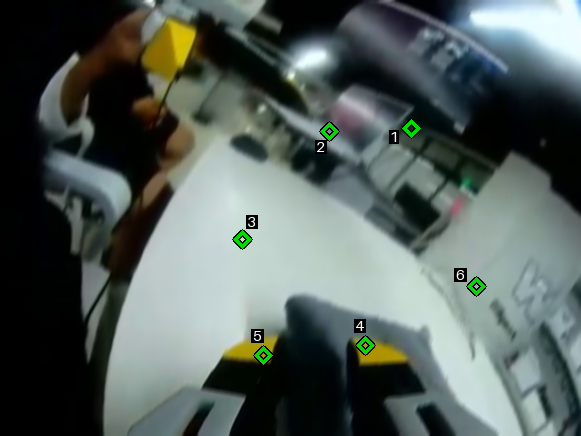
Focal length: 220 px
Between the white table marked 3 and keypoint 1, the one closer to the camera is the white table marked 3.
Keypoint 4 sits 9cm from the camera.
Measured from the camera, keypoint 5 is 8cm away.
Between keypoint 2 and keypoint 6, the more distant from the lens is keypoint 6.
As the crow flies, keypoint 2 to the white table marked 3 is 62cm.
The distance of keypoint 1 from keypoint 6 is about 379cm.
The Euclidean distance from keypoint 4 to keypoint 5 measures 5cm.
